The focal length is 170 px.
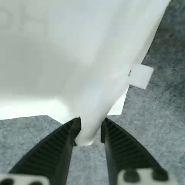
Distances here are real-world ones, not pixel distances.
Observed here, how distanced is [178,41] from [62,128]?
125mm

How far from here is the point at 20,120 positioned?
0.496ft

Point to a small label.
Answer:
[140,75]

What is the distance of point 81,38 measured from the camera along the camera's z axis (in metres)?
0.153

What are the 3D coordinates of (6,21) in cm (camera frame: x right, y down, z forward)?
(-6.6, -5.4, 13.3)

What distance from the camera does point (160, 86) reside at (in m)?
0.171

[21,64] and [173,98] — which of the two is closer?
[21,64]

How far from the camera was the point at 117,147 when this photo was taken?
4.61 inches

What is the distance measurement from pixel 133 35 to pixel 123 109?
2.78 inches

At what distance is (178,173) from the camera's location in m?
0.234

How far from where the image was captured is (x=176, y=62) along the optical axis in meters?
0.164

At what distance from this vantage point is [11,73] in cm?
14.3

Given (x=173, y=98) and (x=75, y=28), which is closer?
(x=75, y=28)

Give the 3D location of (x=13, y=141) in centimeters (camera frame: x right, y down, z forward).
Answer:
(-7.2, 4.4, 15.8)

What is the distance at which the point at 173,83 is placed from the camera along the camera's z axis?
17.3 cm

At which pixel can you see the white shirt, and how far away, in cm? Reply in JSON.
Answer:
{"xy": [46, 58], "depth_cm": 15.1}

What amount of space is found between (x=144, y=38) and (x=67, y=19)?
72mm

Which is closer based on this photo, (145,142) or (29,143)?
(29,143)

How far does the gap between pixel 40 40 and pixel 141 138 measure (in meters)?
0.143
